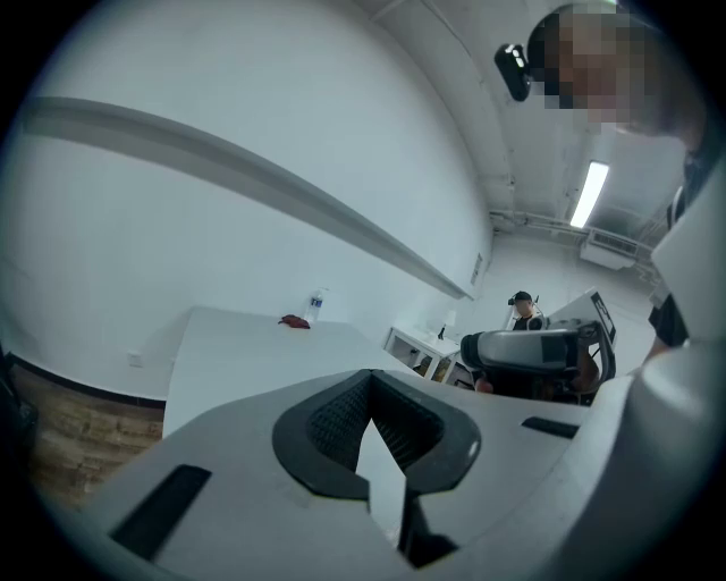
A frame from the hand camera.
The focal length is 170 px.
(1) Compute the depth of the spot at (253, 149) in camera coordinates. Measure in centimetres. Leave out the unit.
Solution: 43
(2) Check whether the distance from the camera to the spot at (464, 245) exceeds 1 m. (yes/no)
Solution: yes
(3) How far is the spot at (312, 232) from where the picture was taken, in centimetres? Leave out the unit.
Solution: 81
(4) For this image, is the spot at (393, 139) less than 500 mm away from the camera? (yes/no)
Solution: no
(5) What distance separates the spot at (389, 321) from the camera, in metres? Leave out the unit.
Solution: 1.45
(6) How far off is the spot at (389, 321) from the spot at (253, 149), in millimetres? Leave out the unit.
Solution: 1412
